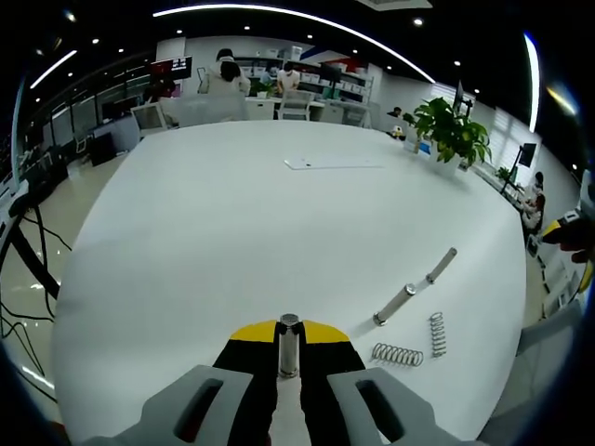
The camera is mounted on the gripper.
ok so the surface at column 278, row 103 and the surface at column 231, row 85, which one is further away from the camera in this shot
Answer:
The surface at column 278, row 103
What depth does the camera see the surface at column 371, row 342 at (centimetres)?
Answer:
~15.3 centimetres
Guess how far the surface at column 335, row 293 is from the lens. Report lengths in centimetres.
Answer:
~19.3 centimetres
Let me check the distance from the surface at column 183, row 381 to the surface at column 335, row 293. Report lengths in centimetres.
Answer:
~16.9 centimetres
